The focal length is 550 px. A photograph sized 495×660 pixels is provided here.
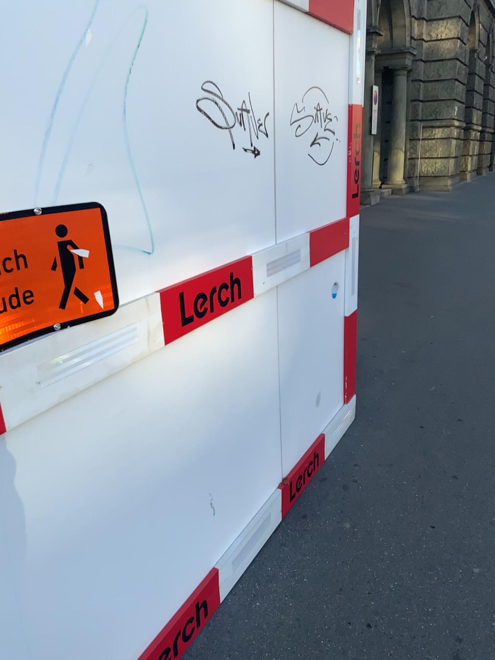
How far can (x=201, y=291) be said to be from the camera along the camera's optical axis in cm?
160

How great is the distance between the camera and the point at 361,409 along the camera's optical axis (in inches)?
124

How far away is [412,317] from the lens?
462 centimetres

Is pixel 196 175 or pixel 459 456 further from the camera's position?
pixel 459 456

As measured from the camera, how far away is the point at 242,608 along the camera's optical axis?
1837 millimetres

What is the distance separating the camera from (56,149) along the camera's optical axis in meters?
1.09

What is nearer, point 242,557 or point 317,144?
point 242,557

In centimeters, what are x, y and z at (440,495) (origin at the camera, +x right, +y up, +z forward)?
(84, -74, 237)

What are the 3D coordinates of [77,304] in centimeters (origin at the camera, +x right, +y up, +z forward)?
(-35, 4, 115)

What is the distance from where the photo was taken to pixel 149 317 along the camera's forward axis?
1398 mm

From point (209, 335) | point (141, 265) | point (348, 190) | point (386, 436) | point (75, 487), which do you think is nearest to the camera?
point (75, 487)

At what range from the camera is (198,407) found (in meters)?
1.68

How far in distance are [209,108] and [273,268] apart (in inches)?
25.7

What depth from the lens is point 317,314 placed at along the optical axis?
96.1 inches

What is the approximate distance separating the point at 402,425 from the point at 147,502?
1828 millimetres

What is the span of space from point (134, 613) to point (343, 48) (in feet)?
7.46

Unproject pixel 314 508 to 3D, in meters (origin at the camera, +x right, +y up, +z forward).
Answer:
(0.29, -0.78, 2.32)

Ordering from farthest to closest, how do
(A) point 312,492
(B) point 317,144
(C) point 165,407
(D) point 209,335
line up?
(A) point 312,492 > (B) point 317,144 > (D) point 209,335 > (C) point 165,407

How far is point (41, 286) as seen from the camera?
3.54 ft

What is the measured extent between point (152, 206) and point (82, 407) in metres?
0.52

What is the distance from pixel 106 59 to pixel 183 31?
32cm

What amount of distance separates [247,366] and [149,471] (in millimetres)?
578

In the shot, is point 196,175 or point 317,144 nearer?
point 196,175
